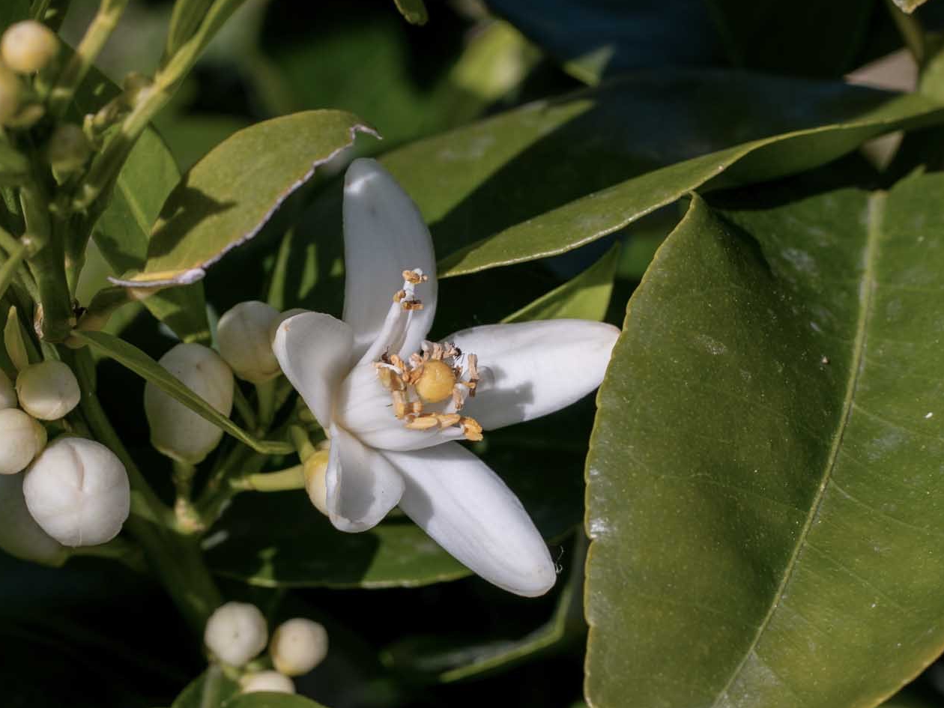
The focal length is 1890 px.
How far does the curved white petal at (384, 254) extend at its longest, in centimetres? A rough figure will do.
That's around 2 centimetres.
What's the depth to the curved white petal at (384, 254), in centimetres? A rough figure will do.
Somewhere near 18 centimetres.
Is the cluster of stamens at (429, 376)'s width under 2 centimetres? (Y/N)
Y
